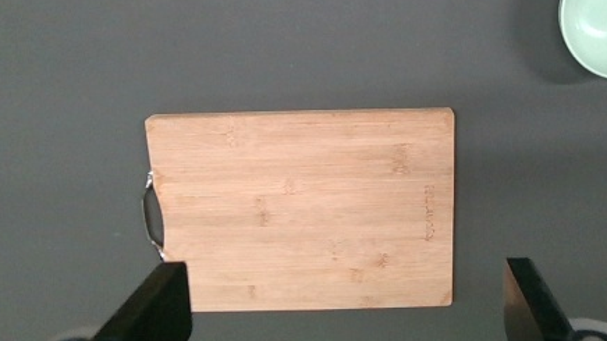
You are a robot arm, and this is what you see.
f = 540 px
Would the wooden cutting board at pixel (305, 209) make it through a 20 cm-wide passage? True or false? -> false
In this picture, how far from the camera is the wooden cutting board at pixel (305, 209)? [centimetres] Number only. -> 60.0
